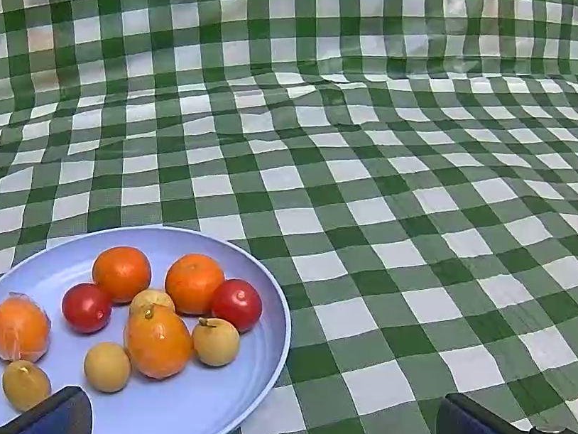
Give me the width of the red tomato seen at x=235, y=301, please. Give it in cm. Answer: 3.0 cm
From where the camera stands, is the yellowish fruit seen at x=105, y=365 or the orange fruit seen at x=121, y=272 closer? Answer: the yellowish fruit
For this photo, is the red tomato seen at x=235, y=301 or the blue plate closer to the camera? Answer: the blue plate
